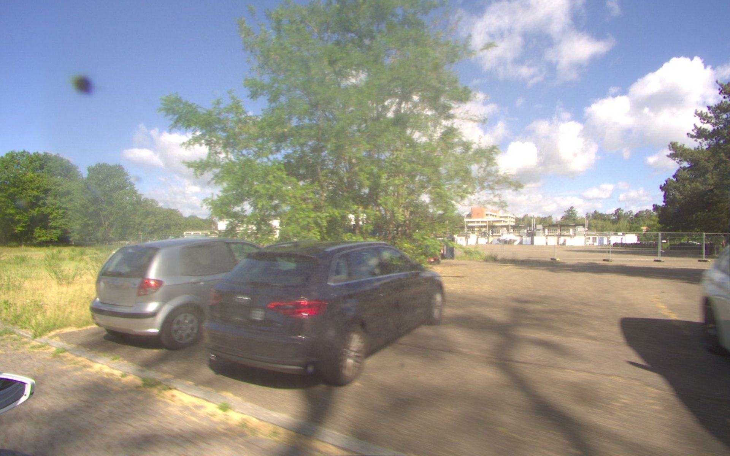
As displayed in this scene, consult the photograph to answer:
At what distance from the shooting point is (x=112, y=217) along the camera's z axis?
48.9 m

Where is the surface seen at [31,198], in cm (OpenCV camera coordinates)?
(-4861, -512, 5431)

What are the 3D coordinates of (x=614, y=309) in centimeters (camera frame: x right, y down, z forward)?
(482, 138, 724)

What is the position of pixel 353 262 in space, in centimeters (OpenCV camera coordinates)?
(-14, 32, 449)

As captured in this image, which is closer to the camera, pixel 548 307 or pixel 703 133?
pixel 548 307

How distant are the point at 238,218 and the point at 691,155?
4383 centimetres

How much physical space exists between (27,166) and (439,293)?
87267 millimetres

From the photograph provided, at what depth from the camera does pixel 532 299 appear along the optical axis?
8.20 metres

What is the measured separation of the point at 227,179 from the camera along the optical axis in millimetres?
8678

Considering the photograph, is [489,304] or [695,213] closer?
[489,304]

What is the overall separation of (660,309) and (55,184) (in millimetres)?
73456

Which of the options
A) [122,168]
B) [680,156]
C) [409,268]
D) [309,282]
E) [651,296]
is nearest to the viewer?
[309,282]

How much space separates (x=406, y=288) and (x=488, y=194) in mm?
11202

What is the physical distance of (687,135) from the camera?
3908cm

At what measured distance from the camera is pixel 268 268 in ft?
15.9

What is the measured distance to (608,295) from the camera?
28.5 ft

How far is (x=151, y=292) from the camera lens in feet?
16.5

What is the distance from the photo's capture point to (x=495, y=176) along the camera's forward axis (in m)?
14.7

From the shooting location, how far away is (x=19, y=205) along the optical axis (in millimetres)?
56906

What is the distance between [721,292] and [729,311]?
1.36ft

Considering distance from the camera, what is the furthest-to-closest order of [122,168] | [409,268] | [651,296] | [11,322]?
1. [122,168]
2. [651,296]
3. [11,322]
4. [409,268]

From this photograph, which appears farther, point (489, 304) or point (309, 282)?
point (489, 304)

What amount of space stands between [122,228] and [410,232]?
48.0 m
